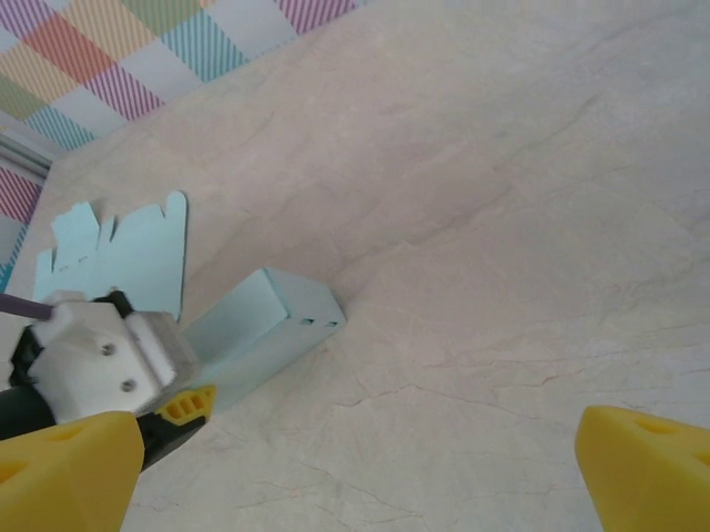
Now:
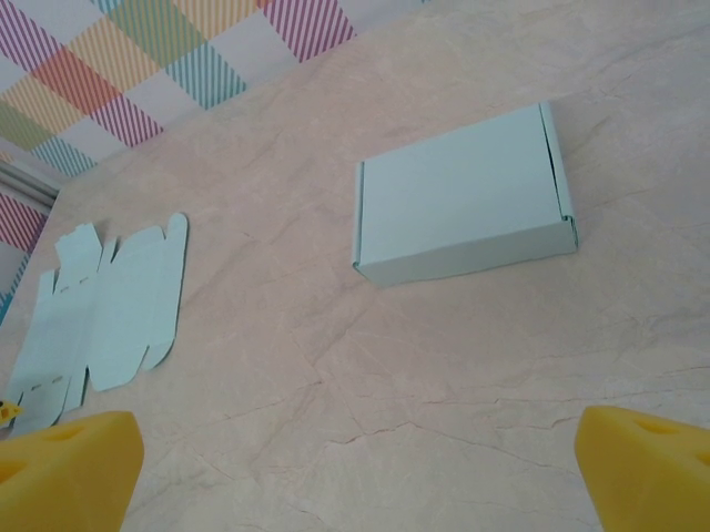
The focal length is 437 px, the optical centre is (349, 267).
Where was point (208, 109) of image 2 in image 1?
[204, 81]
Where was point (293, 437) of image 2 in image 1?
[301, 401]
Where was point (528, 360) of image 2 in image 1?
[520, 325]
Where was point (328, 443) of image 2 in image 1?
[335, 406]
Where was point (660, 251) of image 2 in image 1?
[642, 222]
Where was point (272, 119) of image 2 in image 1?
[267, 96]
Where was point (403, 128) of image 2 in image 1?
[399, 105]
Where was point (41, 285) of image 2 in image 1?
[39, 264]
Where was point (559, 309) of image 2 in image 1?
[549, 278]
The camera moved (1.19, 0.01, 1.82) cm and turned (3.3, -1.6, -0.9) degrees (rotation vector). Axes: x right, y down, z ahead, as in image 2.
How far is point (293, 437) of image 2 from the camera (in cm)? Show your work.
Match in image 1: (301, 401)
Lens distortion: small
Corrected for the turn = (301, 401) rotated by (-3.3, 1.6, 0.9) degrees = (310, 428)
Shift in x = 310 - 293 = 17 px
Pixels from centre = 310 - 349 = -39 px
Depth = (focal length * move right - pixels from centre * move ahead) / shift = (437 * 1.19 - (-39) * 1.82) / 17 = (520.03 - (-70.98)) / 17 = 591.01 / 17 = 34.8 cm
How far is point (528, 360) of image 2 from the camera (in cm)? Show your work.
Match in image 1: (520, 325)
Lens distortion: small
Corrected for the turn = (520, 325) rotated by (-3.3, 1.6, 0.9) degrees = (535, 355)
Shift in x = 535 - 528 = 7 px, too small to triangulate
Depth ~ 27.7 cm
